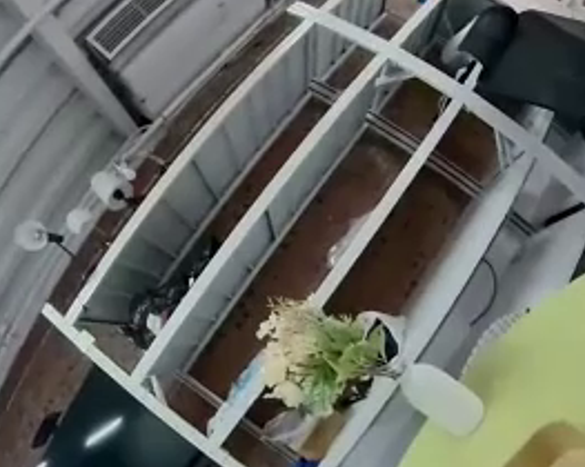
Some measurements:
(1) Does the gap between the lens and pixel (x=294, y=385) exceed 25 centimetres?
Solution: yes
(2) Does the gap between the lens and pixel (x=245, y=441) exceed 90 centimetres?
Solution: yes
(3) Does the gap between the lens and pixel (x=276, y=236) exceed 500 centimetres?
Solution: no
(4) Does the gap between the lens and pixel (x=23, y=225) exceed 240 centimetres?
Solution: no
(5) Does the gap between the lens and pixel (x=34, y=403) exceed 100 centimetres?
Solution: yes
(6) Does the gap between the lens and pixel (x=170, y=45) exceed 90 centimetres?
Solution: yes
